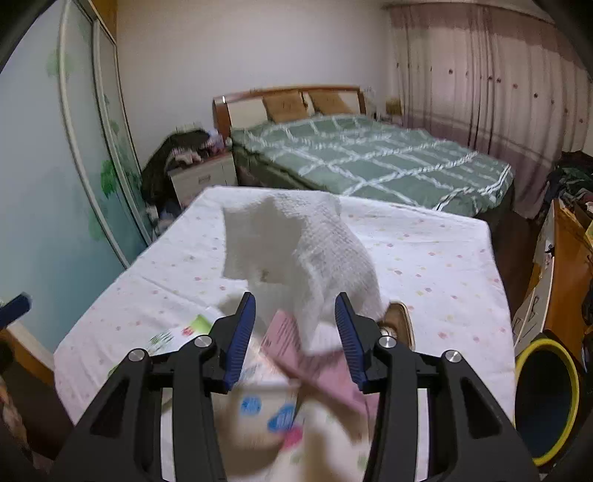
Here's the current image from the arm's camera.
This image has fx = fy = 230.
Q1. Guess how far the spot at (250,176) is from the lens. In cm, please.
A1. 174.5 cm

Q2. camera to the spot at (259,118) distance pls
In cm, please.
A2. 212.4 cm

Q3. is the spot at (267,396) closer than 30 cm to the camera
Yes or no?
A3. yes

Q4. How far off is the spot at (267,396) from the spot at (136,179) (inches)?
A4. 86.5 in

